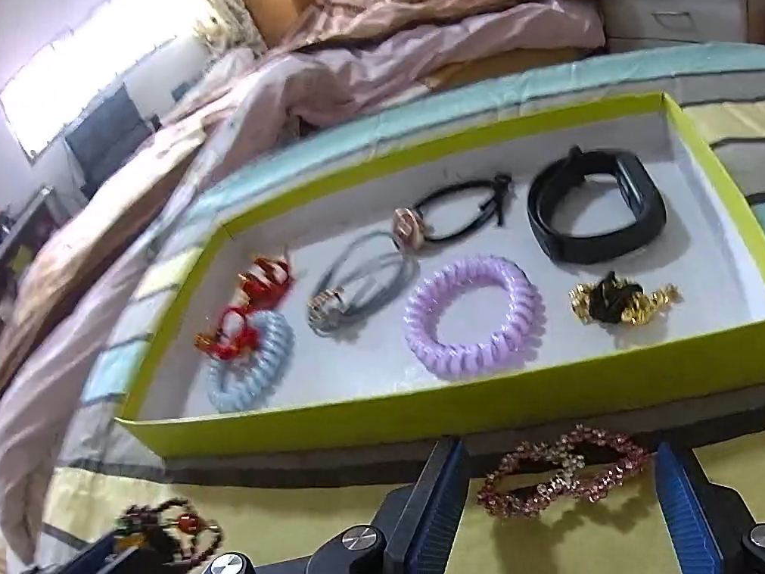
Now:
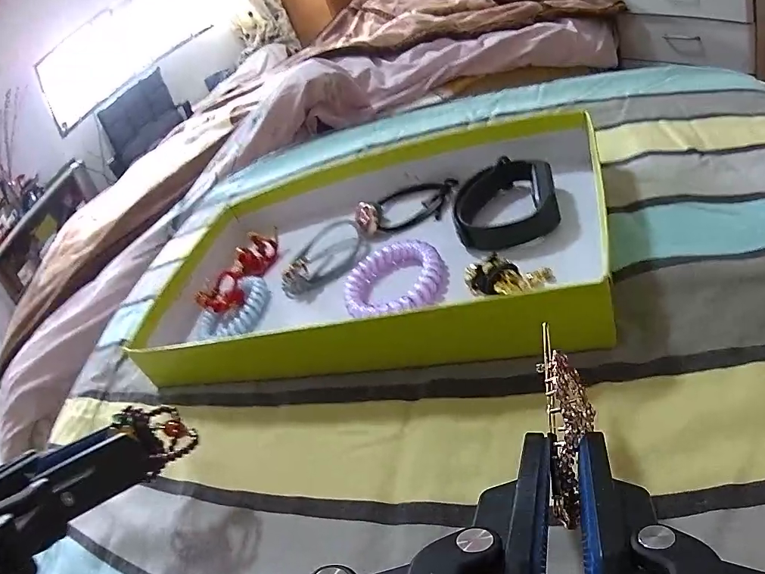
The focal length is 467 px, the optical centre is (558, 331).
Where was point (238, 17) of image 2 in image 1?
[201, 23]
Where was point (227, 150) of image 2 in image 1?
[204, 160]
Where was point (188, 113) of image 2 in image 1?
[157, 126]
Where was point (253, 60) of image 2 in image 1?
[220, 67]
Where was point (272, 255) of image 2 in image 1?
[284, 280]
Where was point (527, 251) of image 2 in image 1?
[635, 263]
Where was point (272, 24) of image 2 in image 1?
[236, 28]
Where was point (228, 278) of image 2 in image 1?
[233, 315]
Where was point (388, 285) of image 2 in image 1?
[461, 315]
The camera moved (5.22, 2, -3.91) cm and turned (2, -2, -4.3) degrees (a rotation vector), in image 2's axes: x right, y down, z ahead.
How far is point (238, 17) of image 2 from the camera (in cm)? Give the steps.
In image 1: (201, 23)
Lens distortion: too large to triangulate
Depth by eye ≈ 177.7 cm
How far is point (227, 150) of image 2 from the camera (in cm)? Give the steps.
In image 1: (204, 160)
Lens distortion: too large to triangulate
Depth by eye ≈ 58.8 cm
